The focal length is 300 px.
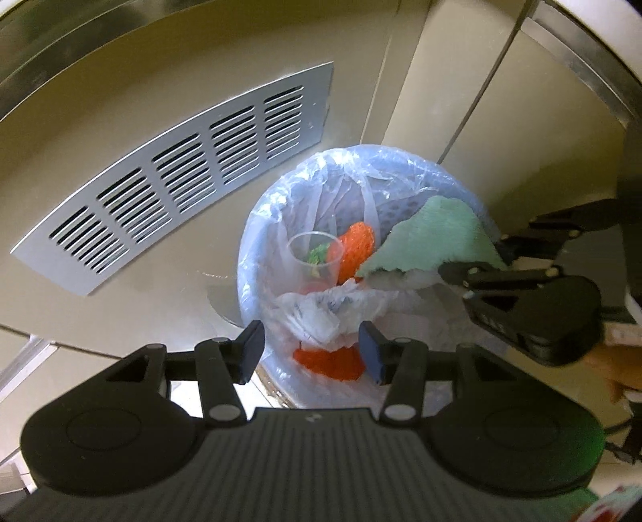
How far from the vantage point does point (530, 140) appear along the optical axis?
0.171 m

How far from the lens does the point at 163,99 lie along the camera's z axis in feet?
0.361

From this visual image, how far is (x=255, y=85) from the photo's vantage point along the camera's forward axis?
14.1 centimetres

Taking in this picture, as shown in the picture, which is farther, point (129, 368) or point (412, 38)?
point (412, 38)

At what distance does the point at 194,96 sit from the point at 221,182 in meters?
0.073

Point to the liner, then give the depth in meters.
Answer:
(341,173), 0.244 meters

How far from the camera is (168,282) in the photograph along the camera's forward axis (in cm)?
23.5

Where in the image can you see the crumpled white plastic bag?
(325, 309)

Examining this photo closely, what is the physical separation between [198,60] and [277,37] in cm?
4.3

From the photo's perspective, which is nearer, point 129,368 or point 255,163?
point 129,368

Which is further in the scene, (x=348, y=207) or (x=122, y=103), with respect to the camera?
(x=348, y=207)

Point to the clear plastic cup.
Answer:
(310, 257)

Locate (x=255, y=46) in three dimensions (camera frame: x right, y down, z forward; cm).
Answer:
(-2.8, -10.1, 11.8)

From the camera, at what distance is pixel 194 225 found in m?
0.205

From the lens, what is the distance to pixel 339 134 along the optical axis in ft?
0.782

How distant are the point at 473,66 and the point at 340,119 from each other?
116 mm

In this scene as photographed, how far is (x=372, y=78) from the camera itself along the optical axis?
0.199 metres

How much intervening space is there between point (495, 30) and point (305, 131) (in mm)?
164

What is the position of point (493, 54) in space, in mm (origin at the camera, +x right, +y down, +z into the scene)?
(128, -144, 150)

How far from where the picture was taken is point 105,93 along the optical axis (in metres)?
0.085
